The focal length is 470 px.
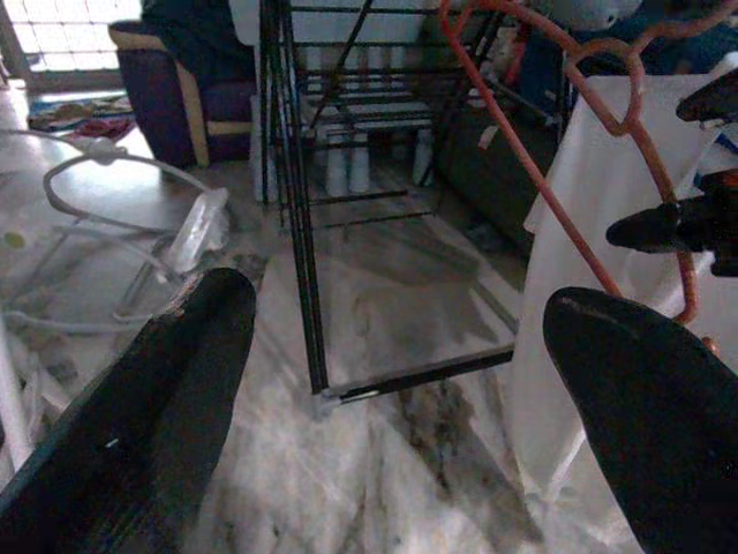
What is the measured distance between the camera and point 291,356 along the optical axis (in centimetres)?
102.8

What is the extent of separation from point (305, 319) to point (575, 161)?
0.505 meters

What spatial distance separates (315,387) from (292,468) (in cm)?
14.8

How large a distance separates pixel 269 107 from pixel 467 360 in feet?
2.565

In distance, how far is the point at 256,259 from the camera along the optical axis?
1.257m

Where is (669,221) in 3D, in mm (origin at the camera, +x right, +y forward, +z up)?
(176, 275, 34)

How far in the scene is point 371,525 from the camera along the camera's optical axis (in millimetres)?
784

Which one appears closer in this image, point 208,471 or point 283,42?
point 208,471

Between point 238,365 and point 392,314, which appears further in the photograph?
point 392,314

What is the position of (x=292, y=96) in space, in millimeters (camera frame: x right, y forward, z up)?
(-128, 737, 288)

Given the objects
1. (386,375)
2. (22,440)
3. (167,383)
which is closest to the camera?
(167,383)

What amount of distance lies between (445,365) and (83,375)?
749mm

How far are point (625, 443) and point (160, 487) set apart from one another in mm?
71

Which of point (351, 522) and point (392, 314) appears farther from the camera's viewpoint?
point (392, 314)

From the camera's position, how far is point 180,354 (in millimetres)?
68

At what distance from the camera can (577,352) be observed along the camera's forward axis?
0.297 feet

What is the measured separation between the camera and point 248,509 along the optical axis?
783 millimetres

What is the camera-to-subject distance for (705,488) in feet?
0.197

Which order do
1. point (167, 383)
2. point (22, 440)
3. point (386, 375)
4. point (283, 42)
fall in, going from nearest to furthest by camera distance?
point (167, 383)
point (22, 440)
point (283, 42)
point (386, 375)

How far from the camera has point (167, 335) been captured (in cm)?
7.1

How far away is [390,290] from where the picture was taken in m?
1.210

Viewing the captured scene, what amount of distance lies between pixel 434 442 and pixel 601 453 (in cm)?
88.0

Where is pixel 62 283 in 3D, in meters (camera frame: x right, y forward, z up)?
(-0.748, 1.120, -0.012)
